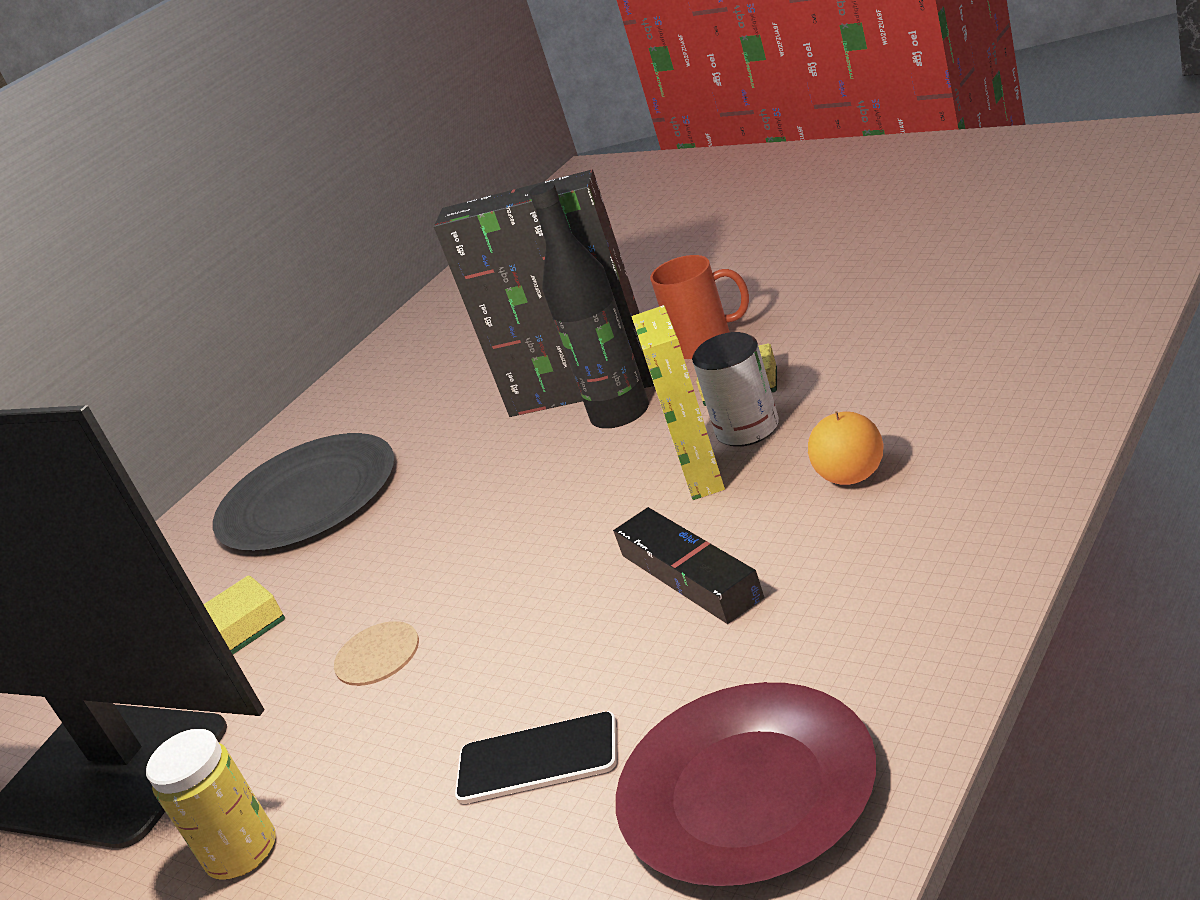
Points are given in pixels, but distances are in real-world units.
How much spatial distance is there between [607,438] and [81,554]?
667mm

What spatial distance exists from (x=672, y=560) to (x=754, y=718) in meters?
0.220

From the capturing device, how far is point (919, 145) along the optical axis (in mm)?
2104

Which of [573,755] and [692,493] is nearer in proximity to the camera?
[573,755]

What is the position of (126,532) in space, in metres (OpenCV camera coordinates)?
(-0.386, 0.067, 1.140)

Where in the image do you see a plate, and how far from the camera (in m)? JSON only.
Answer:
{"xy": [303, 491], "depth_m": 1.778}

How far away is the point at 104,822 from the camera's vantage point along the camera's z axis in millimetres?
1338

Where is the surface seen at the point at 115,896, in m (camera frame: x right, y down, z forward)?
(-0.437, 0.403, 1.262)

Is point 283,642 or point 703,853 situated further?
point 283,642

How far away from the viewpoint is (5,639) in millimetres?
1323

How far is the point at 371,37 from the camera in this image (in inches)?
82.72

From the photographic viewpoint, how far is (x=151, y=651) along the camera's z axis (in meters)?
1.235

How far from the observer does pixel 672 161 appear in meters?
2.358

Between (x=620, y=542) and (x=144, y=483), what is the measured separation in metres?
0.726

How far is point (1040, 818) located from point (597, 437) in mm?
829

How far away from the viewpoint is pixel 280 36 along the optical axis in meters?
1.959

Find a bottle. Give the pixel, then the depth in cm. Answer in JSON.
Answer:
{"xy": [587, 320], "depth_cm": 160.7}

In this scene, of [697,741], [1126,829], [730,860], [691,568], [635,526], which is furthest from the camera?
[1126,829]

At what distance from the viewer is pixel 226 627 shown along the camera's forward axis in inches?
59.54
